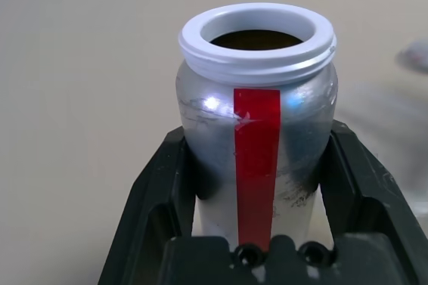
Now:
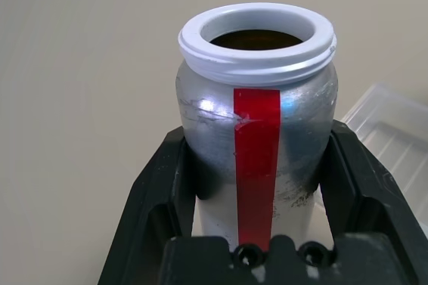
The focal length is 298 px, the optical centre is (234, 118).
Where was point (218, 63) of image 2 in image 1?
moved
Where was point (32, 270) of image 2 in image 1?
out of view
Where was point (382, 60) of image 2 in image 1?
[334, 60]
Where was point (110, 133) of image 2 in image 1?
[62, 95]
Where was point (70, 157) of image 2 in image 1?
[13, 114]
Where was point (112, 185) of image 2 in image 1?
[60, 142]
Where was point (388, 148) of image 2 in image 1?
hidden
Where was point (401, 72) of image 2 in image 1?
[350, 70]
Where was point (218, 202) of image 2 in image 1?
on the gripper
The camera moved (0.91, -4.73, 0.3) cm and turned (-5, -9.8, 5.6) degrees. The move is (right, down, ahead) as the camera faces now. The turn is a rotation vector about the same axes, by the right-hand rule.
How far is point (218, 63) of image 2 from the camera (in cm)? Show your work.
Same point in image 1: it moved, so can't triangulate
Depth: about 7.4 cm
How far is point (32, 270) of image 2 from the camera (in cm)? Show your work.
Same point in image 1: out of view, so can't triangulate
Depth: about 21.1 cm
